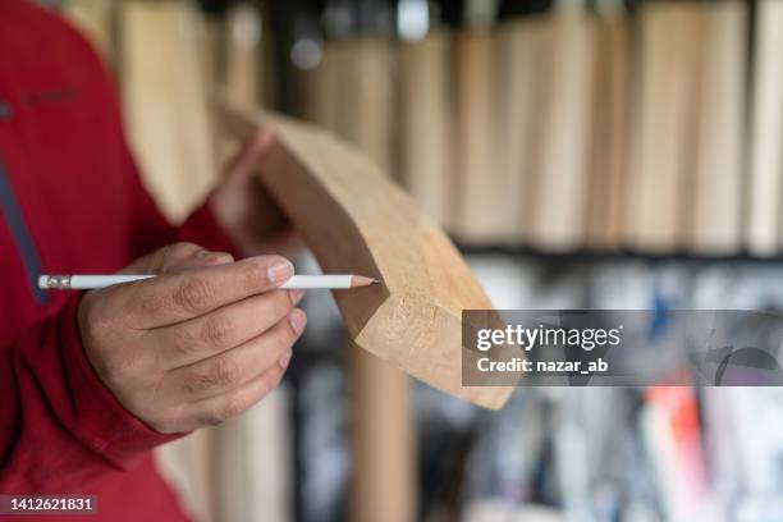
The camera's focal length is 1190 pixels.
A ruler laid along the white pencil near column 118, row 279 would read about 0.18 m.
